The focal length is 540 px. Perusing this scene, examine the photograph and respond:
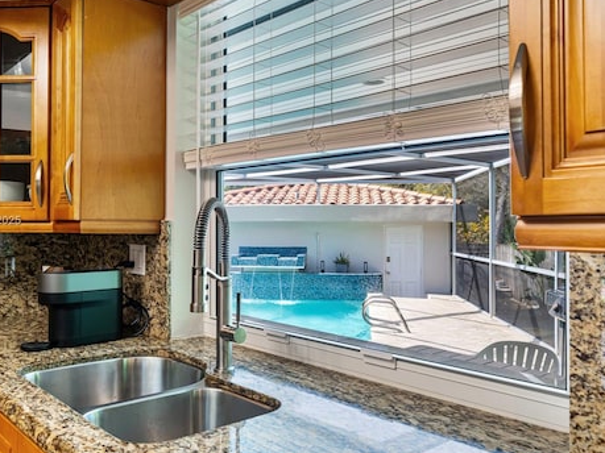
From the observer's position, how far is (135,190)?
78.0 inches

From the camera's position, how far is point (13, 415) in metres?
1.27

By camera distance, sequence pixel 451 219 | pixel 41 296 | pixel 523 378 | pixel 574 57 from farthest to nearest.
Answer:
pixel 41 296, pixel 451 219, pixel 523 378, pixel 574 57

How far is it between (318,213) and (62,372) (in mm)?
972

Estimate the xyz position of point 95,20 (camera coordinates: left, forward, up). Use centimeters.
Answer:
(73, 188, 73)

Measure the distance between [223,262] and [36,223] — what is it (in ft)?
2.78

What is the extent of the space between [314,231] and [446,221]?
484 mm

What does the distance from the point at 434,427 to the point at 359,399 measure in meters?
0.23

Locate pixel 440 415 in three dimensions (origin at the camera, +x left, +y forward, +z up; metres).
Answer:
(-0.32, 1.27, -0.43)

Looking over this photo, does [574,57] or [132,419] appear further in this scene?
[132,419]

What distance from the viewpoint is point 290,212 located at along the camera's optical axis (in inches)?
75.2

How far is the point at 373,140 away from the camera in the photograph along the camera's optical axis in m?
1.45

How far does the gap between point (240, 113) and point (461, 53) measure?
88cm

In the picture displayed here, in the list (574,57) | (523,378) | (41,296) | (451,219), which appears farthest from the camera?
(41,296)

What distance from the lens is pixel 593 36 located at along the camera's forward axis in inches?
26.7

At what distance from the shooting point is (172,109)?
2050 millimetres

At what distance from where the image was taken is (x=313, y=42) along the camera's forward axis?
1.64 meters

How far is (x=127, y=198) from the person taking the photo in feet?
6.43

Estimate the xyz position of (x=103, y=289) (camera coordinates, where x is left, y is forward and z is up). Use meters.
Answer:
(0.72, 1.93, -0.23)

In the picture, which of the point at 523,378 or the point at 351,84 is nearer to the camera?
the point at 523,378

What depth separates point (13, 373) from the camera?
4.99 feet

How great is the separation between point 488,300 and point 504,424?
1.00 ft

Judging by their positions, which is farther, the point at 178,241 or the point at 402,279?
the point at 178,241
